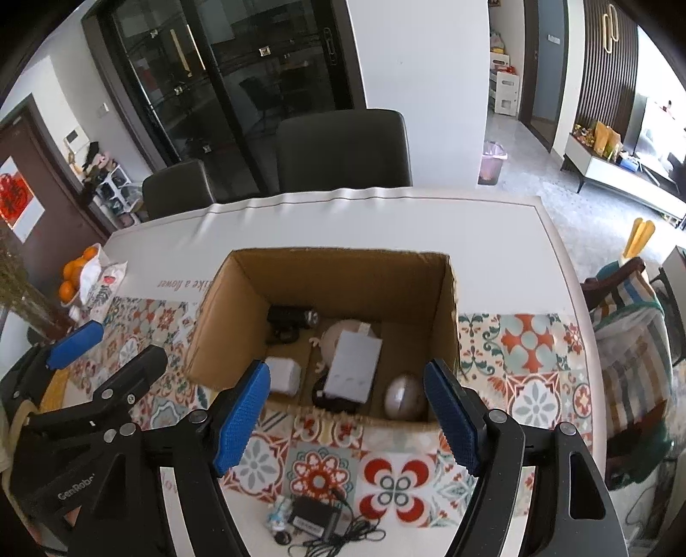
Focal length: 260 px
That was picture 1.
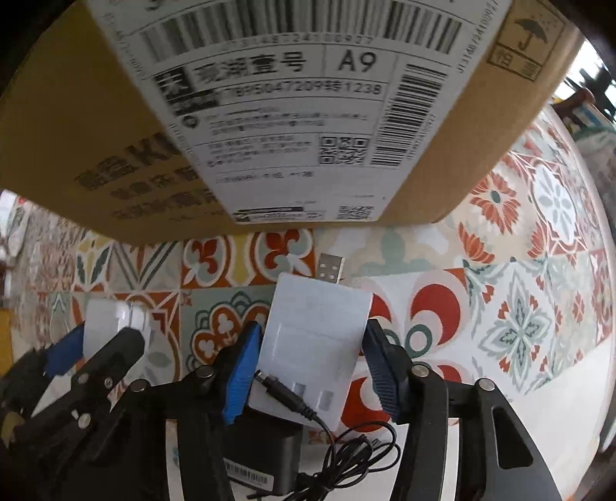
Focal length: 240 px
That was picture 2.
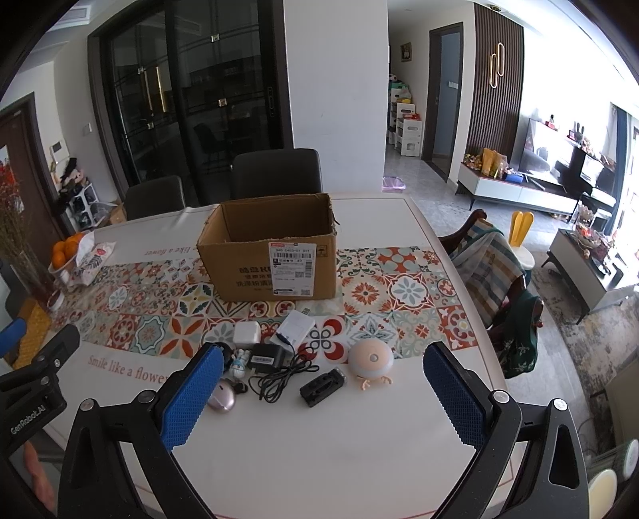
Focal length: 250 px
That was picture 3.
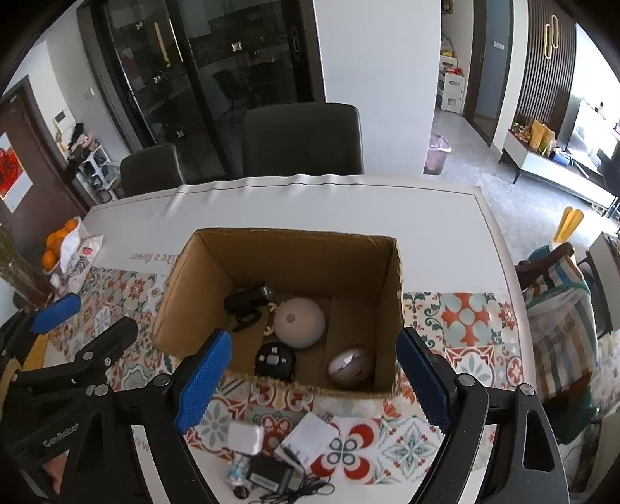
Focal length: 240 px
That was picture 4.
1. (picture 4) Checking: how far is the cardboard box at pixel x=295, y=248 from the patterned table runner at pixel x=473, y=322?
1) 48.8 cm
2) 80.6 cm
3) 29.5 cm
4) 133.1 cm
3)
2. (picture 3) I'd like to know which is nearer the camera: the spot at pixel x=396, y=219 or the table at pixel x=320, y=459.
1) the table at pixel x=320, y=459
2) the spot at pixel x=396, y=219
1)
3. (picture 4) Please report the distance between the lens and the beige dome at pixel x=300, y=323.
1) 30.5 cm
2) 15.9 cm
1)
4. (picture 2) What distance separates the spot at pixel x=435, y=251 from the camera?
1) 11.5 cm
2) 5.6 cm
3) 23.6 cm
1)
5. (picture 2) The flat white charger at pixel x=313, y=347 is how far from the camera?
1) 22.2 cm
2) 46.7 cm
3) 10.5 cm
3)
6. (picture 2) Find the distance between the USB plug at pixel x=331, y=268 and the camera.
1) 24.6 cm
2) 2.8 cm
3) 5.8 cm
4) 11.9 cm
4)
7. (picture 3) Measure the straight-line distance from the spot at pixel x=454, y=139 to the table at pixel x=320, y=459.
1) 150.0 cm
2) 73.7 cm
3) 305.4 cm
3)
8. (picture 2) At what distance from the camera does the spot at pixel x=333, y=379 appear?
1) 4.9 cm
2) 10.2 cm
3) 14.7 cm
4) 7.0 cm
2)
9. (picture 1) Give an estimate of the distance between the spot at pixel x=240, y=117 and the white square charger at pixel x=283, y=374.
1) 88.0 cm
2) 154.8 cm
2)
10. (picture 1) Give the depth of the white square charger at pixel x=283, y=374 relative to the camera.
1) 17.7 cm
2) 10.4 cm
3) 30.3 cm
3)
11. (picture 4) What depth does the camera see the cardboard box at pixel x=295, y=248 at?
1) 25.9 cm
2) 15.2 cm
1)
